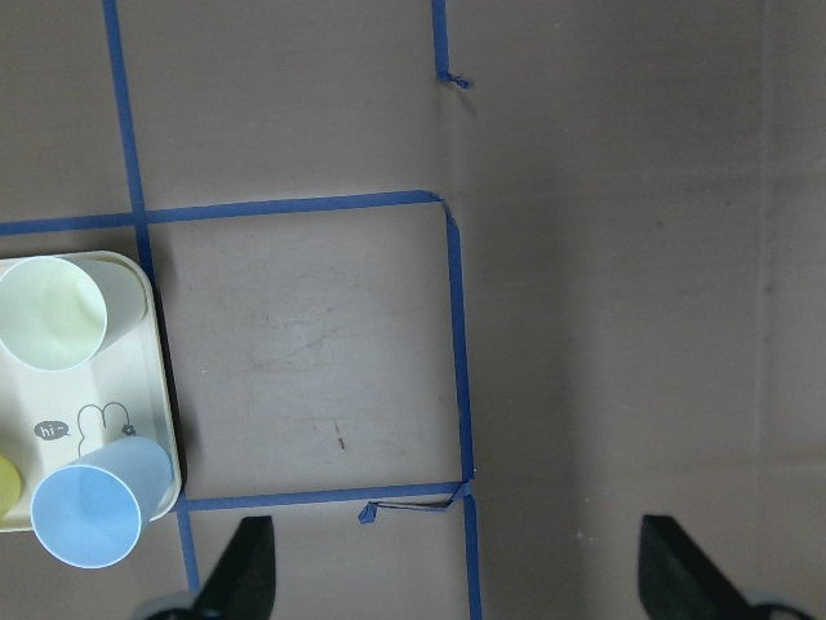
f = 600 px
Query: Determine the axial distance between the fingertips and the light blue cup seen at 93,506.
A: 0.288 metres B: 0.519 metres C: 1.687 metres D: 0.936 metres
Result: A: 0.288 metres
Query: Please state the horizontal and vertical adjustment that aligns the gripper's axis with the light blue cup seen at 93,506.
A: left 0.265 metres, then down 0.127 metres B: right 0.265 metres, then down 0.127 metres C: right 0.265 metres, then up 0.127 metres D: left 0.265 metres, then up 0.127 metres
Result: A: left 0.265 metres, then down 0.127 metres
